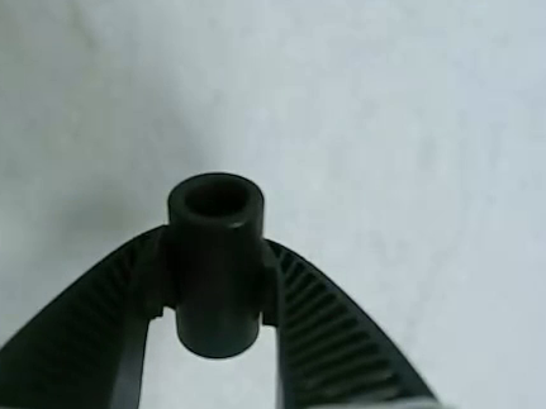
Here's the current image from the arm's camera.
(1) Camera-to-pixel (x=294, y=141) range?
Solution: 15.7 centimeters
(2) camera distance: pixel (x=302, y=118) less than pixel (x=245, y=195)?
Solution: no
(3) Checking: how far is pixel (x=245, y=195) from pixel (x=488, y=148)?
Solution: 8.4 centimeters
(4) Give an estimate of the distance between pixel (x=430, y=162) and pixel (x=302, y=118).
Solution: 4.0 centimeters
(5) Give me the range from the camera to pixel (x=280, y=180).
Solution: 15.9 centimeters
(6) farther from camera: pixel (x=74, y=99) than pixel (x=430, y=162)?
Solution: no
